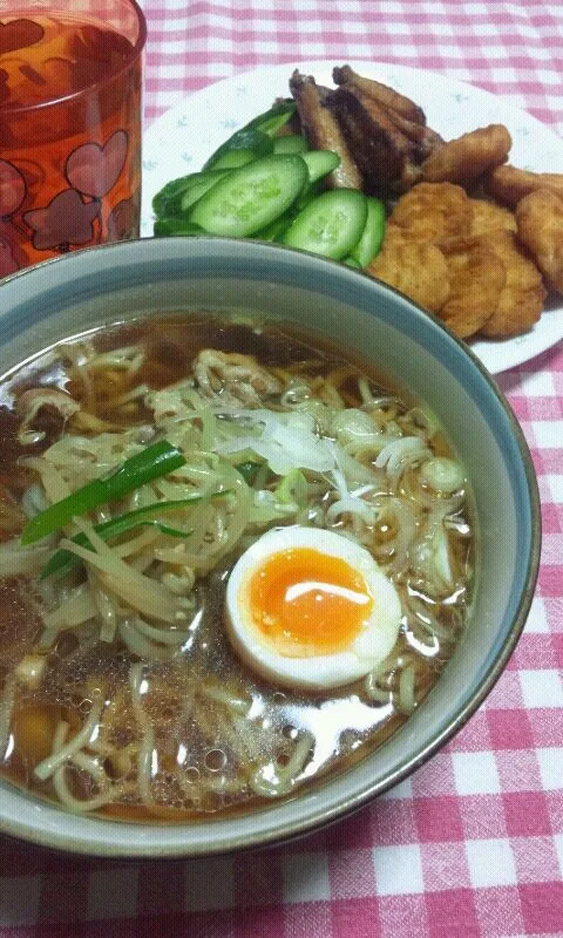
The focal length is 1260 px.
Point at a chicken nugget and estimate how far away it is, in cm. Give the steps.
Pixel: (514, 290)
Endpoints: (511, 231), (515, 334)
Size in pixels = √((515 − 511)² + (334 − 231)²) = 103 px
Real size ≈ 3.9 cm
Distance = focal length × real size ÷ size in pixels = 1260 × 3.9 ÷ 103 = 47.7 cm
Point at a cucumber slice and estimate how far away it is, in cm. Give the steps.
Pixel: (251, 196)
Endpoints: (196, 224), (305, 165)
Size in pixels = √((305 − 196)² + (224 − 165)²) = 124 px
Real size ≈ 4.9 cm
Distance = focal length × real size ÷ size in pixels = 1260 × 4.9 ÷ 124 = 49.8 cm
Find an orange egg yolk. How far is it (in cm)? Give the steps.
Pixel: (309, 602)
Endpoints: (249, 586), (367, 617)
Size in pixels = √((367 − 249)² + (617 − 586)²) = 122 px
Real size ≈ 3.5 cm
Distance = focal length × real size ÷ size in pixels = 1260 × 3.5 ÷ 122 = 36.1 cm
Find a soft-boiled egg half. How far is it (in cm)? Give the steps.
Pixel: (311, 609)
Endpoints: (229, 578), (395, 639)
Size in pixels = √((395 − 229)² + (639 − 578)²) = 177 px
Real size ≈ 5.0 cm
Distance = focal length × real size ÷ size in pixels = 1260 × 5.0 ÷ 177 = 35.6 cm
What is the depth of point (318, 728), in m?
0.341
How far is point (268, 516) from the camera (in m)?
0.369
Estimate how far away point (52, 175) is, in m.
0.400
